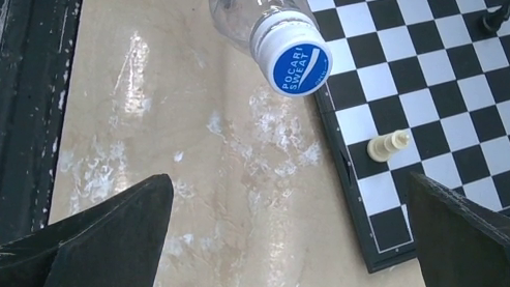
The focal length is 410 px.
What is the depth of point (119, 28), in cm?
40.3
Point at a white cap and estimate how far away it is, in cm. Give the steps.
Position in the image: (291, 53)
Endpoints: (268, 17), (315, 89)
Apparent size = √((315 - 268)² + (89 - 17)²) = 86 px
Real size ≈ 3.7 cm
Depth = focal length × real size / apparent size = 410 × 3.7 / 86 = 17.6 cm
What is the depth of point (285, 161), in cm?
40.6
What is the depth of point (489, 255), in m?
0.087
